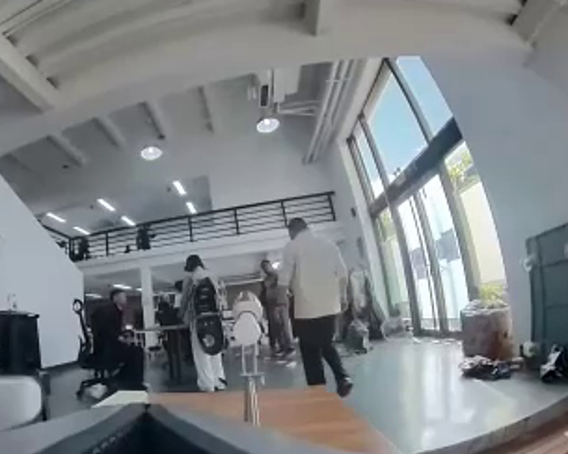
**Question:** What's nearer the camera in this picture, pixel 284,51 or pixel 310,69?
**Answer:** Pixel 284,51.

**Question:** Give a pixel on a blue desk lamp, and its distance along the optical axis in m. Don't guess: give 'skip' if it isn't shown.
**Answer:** skip

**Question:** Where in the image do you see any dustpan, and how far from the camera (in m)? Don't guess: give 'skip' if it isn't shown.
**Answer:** skip

